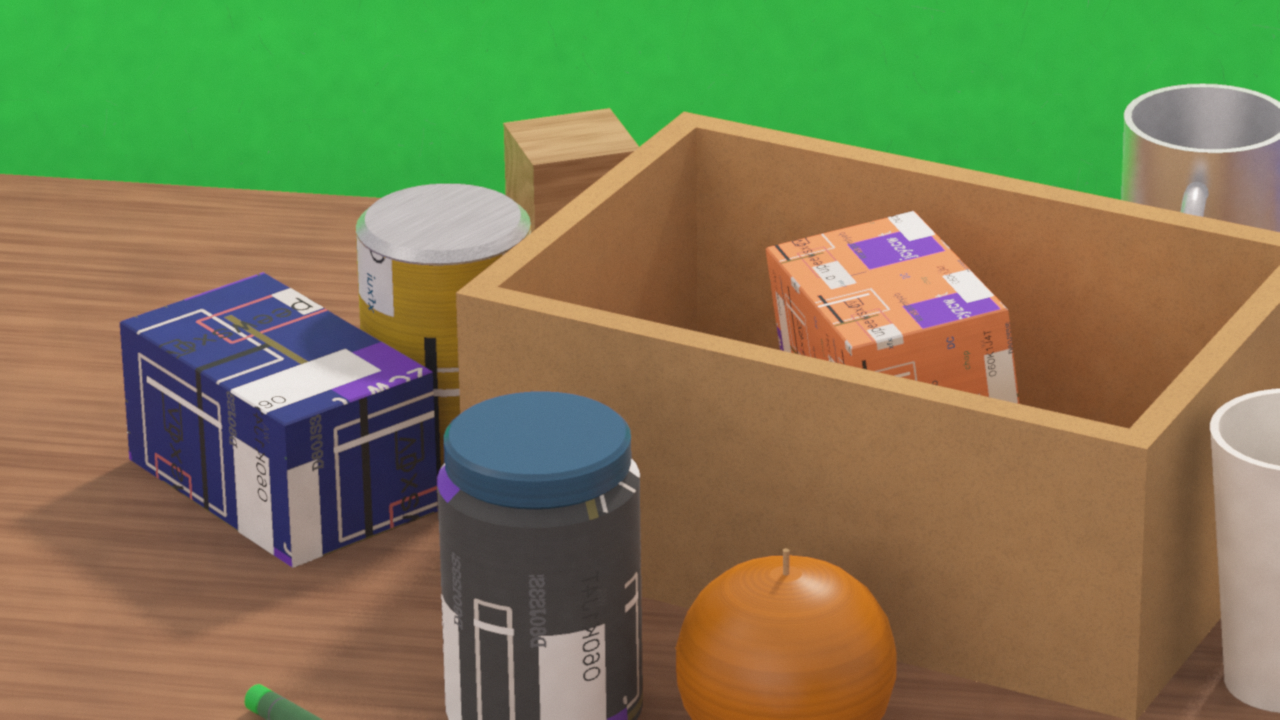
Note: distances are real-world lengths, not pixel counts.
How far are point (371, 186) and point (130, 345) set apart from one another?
543mm

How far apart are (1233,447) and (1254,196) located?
0.878ft

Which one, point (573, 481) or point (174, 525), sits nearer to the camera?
point (573, 481)

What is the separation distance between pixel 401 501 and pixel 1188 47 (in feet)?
2.045

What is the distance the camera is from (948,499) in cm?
180.2

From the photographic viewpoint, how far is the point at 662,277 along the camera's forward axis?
201.9 centimetres

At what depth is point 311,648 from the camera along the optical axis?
1.862 meters

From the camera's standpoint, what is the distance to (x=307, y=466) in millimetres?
1904

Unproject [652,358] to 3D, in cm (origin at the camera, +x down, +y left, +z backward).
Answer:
(-0.1, -0.5, -184.2)

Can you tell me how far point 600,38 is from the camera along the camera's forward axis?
8.009 feet

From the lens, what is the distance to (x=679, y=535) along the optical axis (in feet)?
6.144

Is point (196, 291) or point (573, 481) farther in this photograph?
point (196, 291)

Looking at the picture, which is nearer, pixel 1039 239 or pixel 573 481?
pixel 573 481

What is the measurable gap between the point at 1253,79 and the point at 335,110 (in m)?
0.489

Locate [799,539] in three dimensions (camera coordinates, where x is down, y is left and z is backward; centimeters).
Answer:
(7.1, -6.3, -184.5)

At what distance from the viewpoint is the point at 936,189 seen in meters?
1.972

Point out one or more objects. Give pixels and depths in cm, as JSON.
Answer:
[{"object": "jar", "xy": [540, 561], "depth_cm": 173.7}]

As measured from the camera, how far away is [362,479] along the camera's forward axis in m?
1.926
